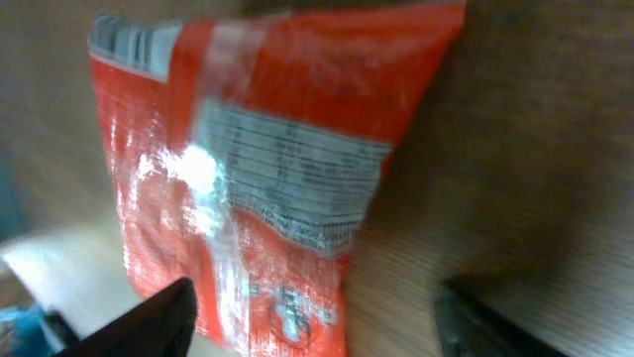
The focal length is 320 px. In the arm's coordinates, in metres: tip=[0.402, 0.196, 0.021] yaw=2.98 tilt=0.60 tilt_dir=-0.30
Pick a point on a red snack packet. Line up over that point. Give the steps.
Red snack packet: pixel (256, 109)
Going straight down, the gripper lands at: (352, 256)
Offset right in the picture: about -0.023 m
Offset up in the picture: about 0.052 m
Picture right, in the arm's axes = (cos(yaw), sin(yaw)) = (cos(2.98), sin(2.98)) = (-0.987, 0.161)
Picture up, in the arm's axes = (-sin(yaw), cos(yaw)) = (-0.161, -0.987)
Move = offset right * picture right + offset up * picture up = -0.023 * (-0.987, 0.161) + 0.052 * (-0.161, -0.987) = (0.014, -0.055) m
Goal = tip + move = (0.402, 0.196) + (0.014, -0.055) = (0.416, 0.141) m
Length of the move = sqrt(0.014^2 + (-0.055)^2) = 0.057 m
Lined up to begin with (within 0.02 m)? 0.057 >= 0.02, so no
